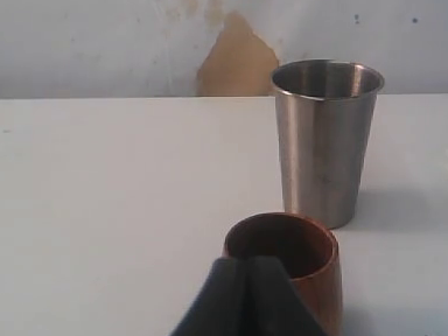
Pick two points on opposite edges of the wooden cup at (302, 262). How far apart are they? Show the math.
Real span ≈ 7.3 cm
Edge pixels: (246, 219), (341, 292)
Apparent span = √((341 - 246)² + (292 - 219)²) = 120 px
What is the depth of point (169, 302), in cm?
40.1
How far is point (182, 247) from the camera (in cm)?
45.7
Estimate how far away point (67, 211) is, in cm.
50.7
